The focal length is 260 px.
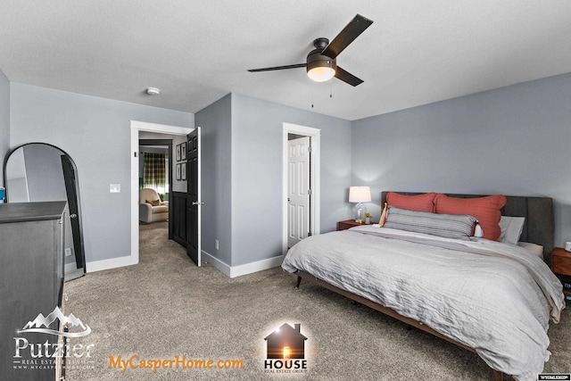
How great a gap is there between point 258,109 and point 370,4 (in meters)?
2.20

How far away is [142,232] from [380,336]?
19.6 ft

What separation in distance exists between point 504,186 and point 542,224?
0.58m

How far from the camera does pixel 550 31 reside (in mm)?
2059

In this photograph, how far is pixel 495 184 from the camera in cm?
335

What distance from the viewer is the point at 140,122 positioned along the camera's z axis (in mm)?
3984

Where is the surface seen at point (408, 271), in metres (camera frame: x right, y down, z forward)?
(0.96, 0.63, 2.05)

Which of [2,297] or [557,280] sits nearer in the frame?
[2,297]

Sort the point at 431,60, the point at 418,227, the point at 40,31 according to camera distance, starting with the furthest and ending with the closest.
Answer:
the point at 418,227, the point at 431,60, the point at 40,31

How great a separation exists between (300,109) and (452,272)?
317 cm

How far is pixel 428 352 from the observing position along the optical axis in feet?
6.40

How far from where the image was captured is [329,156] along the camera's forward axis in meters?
4.71

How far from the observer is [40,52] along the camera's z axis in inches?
94.7

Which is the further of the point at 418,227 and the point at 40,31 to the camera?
the point at 418,227

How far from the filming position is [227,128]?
11.8 feet

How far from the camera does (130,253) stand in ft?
13.1

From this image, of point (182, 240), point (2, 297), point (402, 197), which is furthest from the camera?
point (182, 240)

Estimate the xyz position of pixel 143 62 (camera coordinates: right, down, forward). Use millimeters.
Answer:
(-1403, -1267, 2598)

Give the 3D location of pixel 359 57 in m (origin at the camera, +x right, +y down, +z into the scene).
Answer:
(0.71, -1.26, 2.50)

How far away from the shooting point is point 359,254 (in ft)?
8.00

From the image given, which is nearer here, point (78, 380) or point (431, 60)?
point (78, 380)

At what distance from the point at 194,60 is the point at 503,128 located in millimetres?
3704

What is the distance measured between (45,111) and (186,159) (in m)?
1.83
